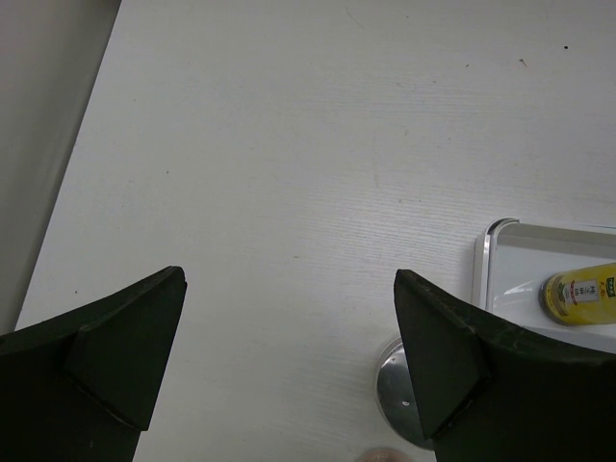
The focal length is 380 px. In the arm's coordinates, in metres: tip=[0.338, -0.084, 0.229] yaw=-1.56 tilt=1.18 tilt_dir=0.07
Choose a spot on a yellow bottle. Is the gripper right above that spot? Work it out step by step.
Yellow bottle: at (578, 294)
Where the gripper would land: (328, 318)
Offset right in the picture ≈ 0.181 m
Offset up in the picture ≈ 0.009 m
Picture right, in the arm's axes = (cos(yaw), sin(yaw)) = (cos(-1.56), sin(-1.56)) = (0.011, -1.000)
Picture up, in the arm's axes = (-sin(yaw), cos(yaw)) = (1.000, 0.011)
Move = offset right × picture right + offset up × picture up = 0.181 × (0.011, -1.000) + 0.009 × (1.000, 0.011) = (0.011, -0.181) m
Target = tip + move = (0.338, -0.084) + (0.011, -0.181) = (0.349, -0.265) m
Distance to move = √(0.011² + (-0.181)²) = 0.181 m
Lined up (within 0.02 m)? 0.181 ≥ 0.02, so no
